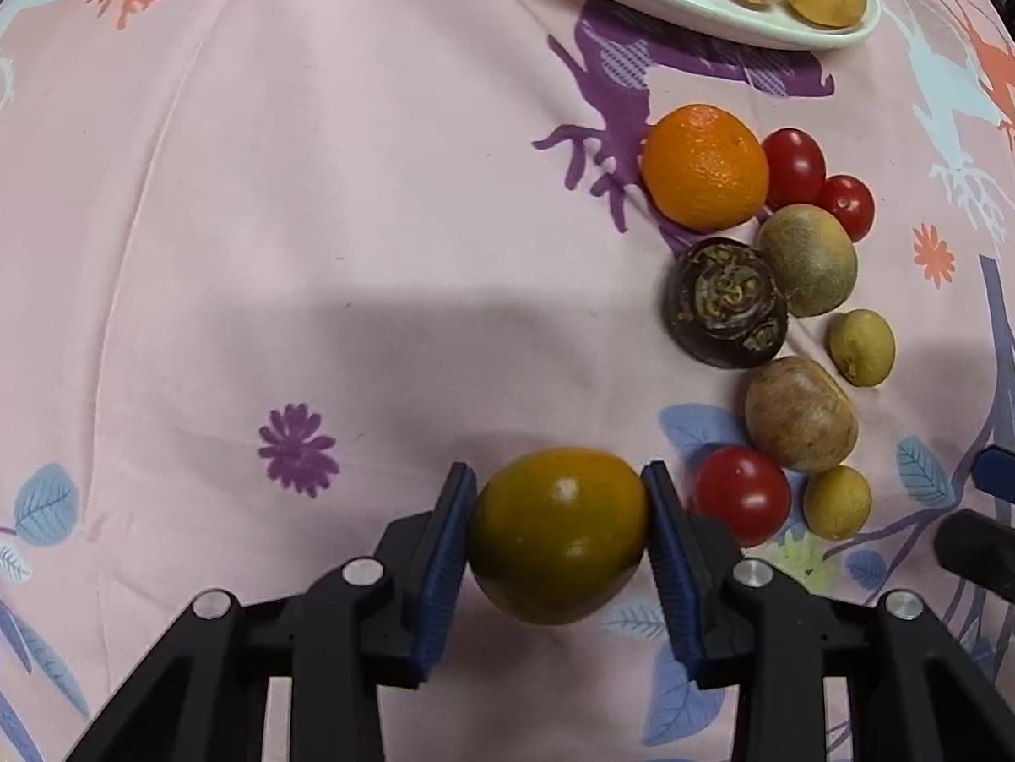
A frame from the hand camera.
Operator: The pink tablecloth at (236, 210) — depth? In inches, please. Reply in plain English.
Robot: The pink tablecloth at (236, 210) is at a depth of 5.8 inches.
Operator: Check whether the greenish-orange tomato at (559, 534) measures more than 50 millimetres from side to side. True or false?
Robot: false
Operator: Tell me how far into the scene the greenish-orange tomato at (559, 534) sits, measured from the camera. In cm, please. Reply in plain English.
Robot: The greenish-orange tomato at (559, 534) lies at roughly 9.5 centimetres from the camera.
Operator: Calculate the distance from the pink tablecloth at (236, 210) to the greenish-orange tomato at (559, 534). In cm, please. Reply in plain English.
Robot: The Euclidean distance from the pink tablecloth at (236, 210) to the greenish-orange tomato at (559, 534) measures 14.7 centimetres.
